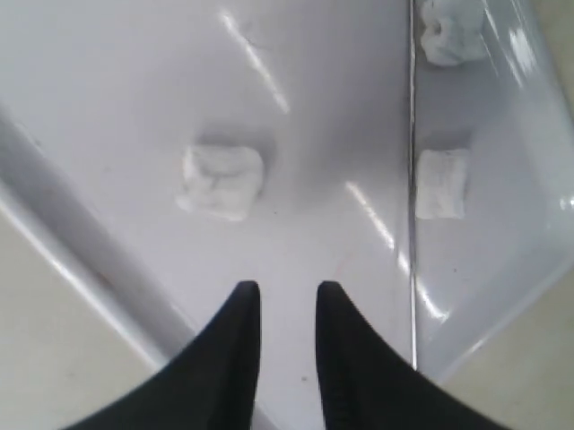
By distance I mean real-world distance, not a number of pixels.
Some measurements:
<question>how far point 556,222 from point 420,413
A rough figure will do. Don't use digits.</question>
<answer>One hundred eighty-six millimetres.</answer>
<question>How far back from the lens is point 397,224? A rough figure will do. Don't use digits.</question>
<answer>One hundred eighty-six millimetres.</answer>
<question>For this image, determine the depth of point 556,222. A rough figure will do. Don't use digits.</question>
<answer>Two hundred twelve millimetres.</answer>
